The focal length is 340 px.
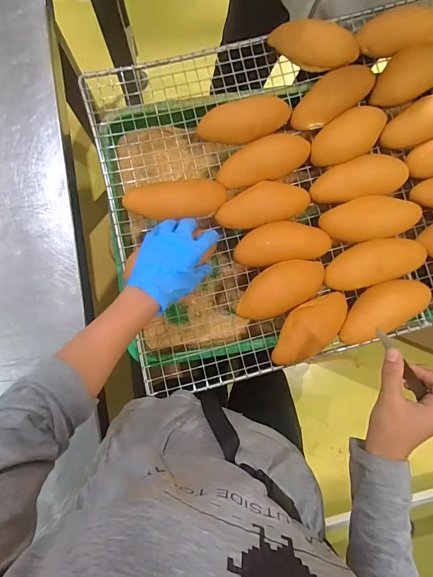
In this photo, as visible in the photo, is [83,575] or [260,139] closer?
[83,575]

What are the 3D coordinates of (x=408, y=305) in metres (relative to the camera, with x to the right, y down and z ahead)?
(0.283, 0.025, 0.497)

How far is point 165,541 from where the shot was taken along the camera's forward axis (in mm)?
196

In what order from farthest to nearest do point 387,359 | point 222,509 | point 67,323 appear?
point 67,323
point 387,359
point 222,509

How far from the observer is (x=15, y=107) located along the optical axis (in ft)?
1.694

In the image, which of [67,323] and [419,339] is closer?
[67,323]

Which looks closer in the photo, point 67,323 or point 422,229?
point 67,323

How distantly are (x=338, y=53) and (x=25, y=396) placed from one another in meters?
0.654

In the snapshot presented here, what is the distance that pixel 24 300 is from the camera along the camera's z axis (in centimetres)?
50.1

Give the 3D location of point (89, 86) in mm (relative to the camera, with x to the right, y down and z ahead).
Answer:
(-199, -317, 530)

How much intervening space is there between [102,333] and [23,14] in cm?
54.1

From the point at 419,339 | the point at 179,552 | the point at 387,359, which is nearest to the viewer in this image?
the point at 179,552

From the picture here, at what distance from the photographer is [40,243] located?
1.645 ft

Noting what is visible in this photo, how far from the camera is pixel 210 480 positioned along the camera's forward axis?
28.5 centimetres

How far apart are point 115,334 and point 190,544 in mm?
230

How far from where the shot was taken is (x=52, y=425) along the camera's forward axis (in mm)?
318

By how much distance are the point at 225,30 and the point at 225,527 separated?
3.677ft

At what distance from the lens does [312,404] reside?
4.381ft

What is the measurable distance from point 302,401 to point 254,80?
1.156 metres

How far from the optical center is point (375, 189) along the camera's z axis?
0.509 meters

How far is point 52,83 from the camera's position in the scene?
1.734 ft

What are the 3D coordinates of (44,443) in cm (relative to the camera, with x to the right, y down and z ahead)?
(-15.5, 14.0, 30.5)

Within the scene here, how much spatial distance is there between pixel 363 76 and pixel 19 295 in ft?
2.035
